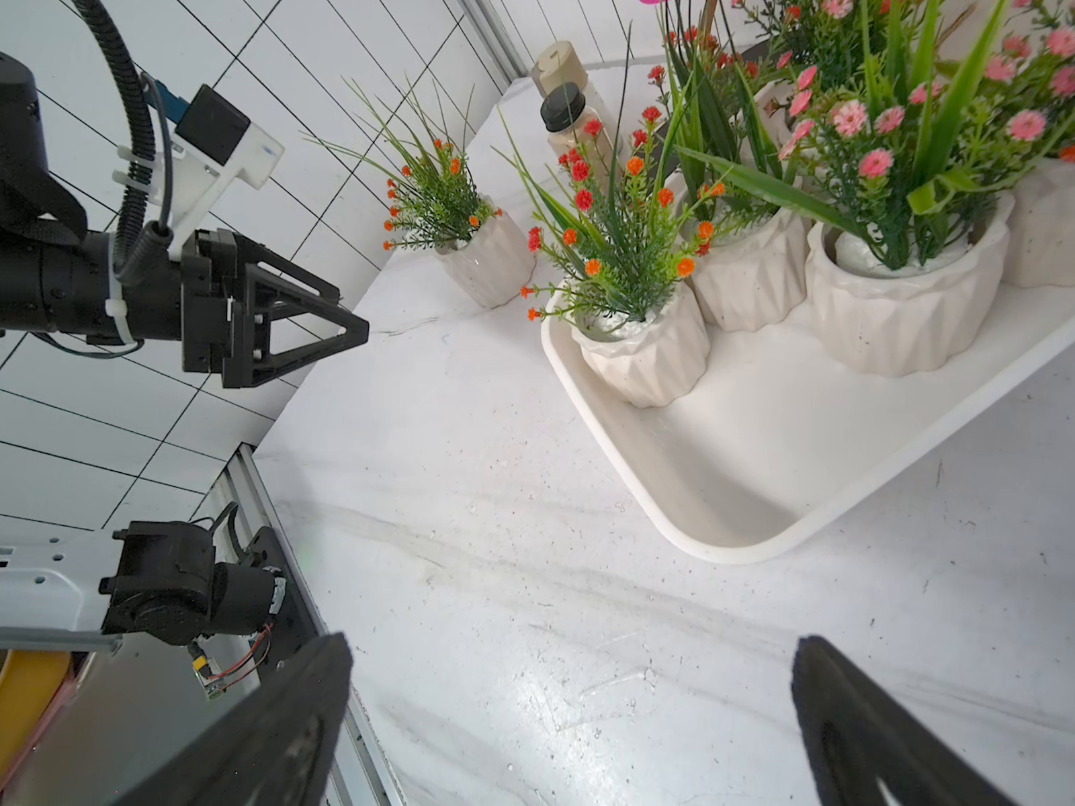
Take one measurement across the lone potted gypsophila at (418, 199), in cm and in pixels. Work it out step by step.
Actual size ≈ 9.2 cm
Opposite edges: (385, 221), (468, 167)
Size in the image = sqrt((468 - 385)^2 + (221 - 167)^2) = 99 px
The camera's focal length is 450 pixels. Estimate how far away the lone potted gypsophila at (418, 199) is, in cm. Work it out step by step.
Depth = focal length * actual size / size in the image = 450 * 9.2 / 99 = 41.8 cm
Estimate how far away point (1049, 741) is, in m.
0.194
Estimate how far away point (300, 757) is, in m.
0.079
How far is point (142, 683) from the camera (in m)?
0.562
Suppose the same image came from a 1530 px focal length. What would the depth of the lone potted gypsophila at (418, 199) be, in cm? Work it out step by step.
Depth = focal length * actual size / size in the image = 1530 * 9.2 / 99 = 142.2 cm
